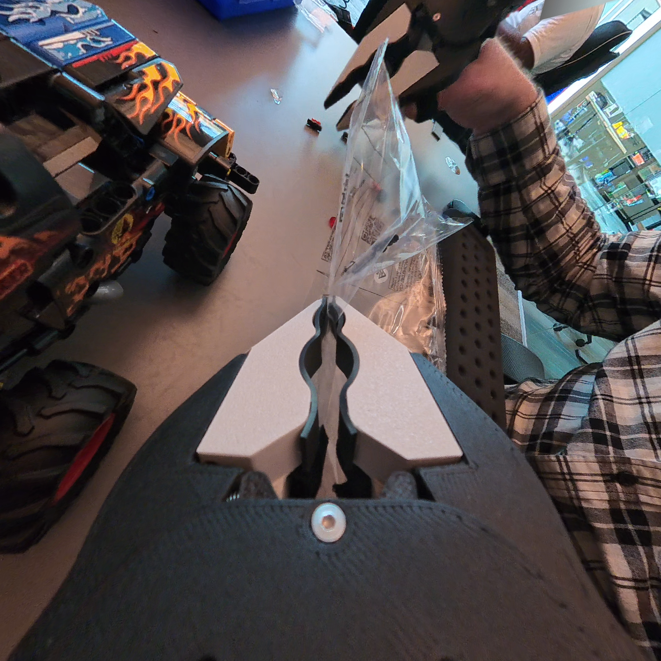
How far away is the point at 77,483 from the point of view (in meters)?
0.10

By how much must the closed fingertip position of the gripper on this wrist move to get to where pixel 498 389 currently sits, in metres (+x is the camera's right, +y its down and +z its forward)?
(0.159, 0.071, 0.111)

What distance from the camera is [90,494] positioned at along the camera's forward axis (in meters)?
0.11

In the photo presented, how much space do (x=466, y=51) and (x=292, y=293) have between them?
263mm

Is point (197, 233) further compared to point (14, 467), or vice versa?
point (197, 233)

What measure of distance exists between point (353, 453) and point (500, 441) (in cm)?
3.6

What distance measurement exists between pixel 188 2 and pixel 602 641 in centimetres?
44.6

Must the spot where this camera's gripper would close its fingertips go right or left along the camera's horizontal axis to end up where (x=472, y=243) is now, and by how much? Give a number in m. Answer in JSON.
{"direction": "right", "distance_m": 0.177}

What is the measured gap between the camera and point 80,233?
74 mm

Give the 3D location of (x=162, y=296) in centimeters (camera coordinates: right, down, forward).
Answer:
(-9.4, -1.9, 15.5)

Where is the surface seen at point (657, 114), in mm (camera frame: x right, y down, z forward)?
(3217, -2124, 2726)

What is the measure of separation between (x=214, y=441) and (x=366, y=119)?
6.55 inches

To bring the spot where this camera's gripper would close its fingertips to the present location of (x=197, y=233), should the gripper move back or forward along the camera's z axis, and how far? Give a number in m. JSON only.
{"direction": "back", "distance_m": 0.023}

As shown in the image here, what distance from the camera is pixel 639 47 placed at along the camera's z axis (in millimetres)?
2588

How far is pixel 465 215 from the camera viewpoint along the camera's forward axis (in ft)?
1.24

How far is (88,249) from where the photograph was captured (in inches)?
2.98

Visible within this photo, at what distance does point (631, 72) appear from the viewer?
2719mm

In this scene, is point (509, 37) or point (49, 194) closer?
point (49, 194)

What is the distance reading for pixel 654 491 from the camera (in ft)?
0.70

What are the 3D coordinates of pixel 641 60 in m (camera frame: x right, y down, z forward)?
(2.968, -2.571, 2.644)

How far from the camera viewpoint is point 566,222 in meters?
0.34

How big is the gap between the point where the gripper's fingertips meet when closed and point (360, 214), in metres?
0.05

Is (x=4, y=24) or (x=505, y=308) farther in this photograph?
(x=505, y=308)

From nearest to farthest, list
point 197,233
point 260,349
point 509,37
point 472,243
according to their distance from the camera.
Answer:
point 260,349, point 197,233, point 472,243, point 509,37

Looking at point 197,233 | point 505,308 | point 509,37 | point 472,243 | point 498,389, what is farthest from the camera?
point 505,308

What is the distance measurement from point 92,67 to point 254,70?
0.26 metres

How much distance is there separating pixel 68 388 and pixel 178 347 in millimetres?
66
